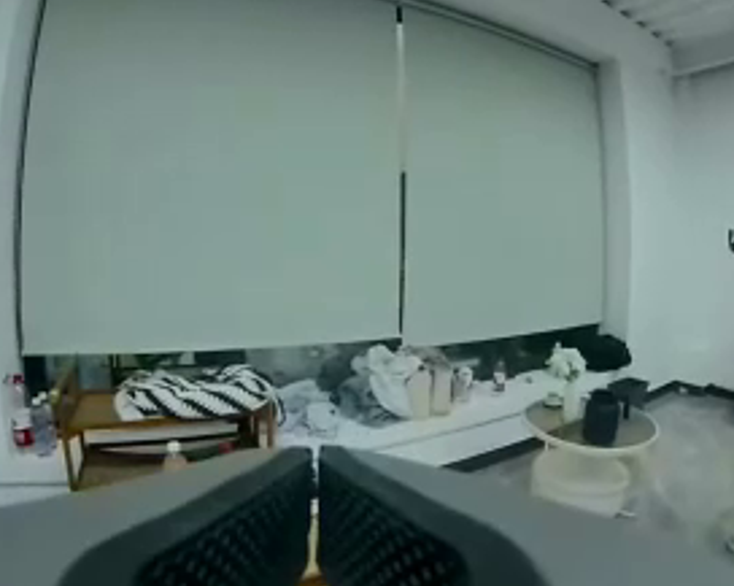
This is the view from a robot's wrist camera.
viewer distance to point (495,144):
222cm
depth reading for point (487,76):
215cm
Distance (point (487,76), point (430,314)):
140cm
point (667,25) distance from viewpoint:
236cm
range to point (651,190):
267cm
